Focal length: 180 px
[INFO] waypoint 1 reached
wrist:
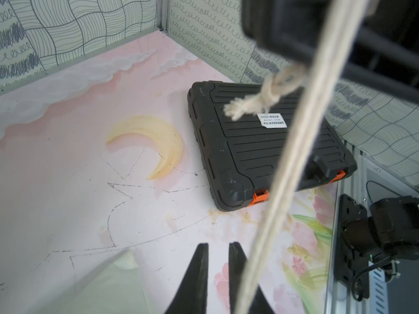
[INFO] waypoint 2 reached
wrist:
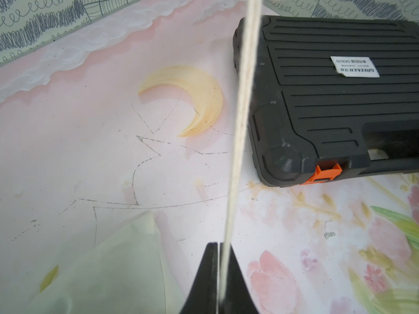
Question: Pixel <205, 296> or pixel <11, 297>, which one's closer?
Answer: Pixel <205, 296>.

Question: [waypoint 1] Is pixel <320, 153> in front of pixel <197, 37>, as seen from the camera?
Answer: Yep.

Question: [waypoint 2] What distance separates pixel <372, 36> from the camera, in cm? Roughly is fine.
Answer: 29 centimetres.

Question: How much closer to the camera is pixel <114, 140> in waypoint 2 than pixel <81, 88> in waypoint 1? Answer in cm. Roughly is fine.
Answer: 12 centimetres.

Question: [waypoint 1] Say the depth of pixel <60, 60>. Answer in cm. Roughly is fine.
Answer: 44 centimetres.

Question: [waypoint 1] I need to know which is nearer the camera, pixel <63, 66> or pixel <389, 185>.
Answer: Pixel <63, 66>.

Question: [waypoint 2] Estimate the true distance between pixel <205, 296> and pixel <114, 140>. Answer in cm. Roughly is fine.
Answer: 27 centimetres.

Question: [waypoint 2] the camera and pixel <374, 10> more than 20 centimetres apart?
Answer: Yep.

